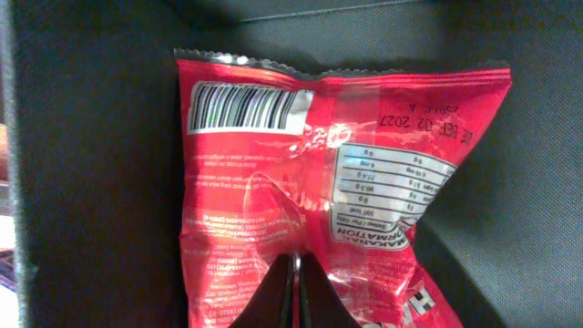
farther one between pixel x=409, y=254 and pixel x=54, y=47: pixel x=409, y=254
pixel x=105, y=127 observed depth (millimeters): 71
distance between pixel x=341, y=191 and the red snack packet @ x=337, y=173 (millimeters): 5
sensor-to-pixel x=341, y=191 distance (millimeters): 85
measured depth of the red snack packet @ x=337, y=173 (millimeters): 86
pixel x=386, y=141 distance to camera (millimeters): 83
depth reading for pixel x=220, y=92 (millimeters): 95
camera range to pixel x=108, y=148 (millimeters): 72
